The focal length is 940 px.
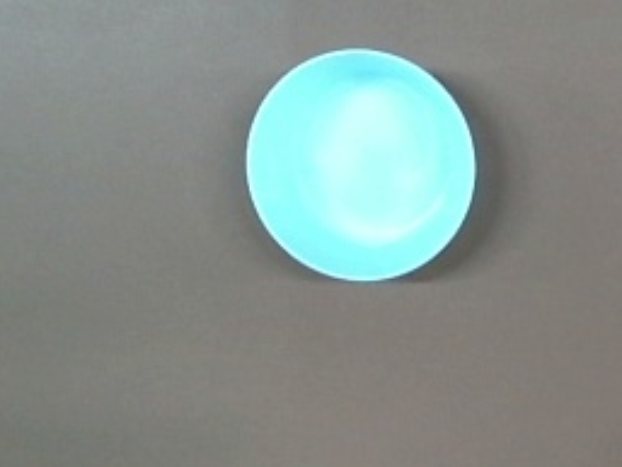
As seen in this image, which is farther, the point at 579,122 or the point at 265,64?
the point at 265,64

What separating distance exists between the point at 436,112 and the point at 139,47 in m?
0.172

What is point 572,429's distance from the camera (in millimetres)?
530

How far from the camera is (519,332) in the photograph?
52.9cm

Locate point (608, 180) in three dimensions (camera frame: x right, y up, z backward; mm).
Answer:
(165, 30, -505)

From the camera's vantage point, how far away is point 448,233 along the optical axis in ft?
1.614

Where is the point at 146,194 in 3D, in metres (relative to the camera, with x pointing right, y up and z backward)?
(-0.091, 0.021, -0.569)

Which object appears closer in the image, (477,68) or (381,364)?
(477,68)

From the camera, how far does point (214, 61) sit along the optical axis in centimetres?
54.8

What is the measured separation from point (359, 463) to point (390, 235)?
0.465ft

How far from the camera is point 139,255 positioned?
57.5 centimetres

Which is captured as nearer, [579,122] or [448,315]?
[579,122]

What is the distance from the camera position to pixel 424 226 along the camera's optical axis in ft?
1.707

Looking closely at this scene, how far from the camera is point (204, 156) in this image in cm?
55.7

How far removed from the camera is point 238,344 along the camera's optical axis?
0.570 m

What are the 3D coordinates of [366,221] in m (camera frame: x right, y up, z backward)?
(0.033, 0.007, -0.537)

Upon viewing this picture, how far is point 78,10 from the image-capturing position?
1.842ft

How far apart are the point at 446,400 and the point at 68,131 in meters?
0.265

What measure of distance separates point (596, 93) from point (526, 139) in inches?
1.81

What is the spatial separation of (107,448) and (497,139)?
0.994 ft

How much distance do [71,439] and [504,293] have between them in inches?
11.04
